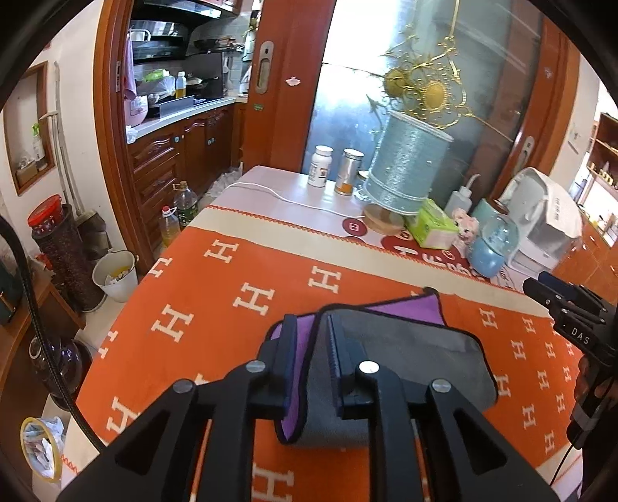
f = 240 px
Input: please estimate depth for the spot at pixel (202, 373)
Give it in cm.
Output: 23.1 cm
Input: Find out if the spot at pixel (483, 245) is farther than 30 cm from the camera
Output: yes
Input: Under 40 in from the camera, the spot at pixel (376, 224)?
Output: yes
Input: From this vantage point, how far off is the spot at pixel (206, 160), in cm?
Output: 158.6 cm
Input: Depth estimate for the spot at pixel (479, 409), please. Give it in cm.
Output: 21.8 cm
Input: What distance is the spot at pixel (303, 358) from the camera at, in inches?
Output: 10.4 in
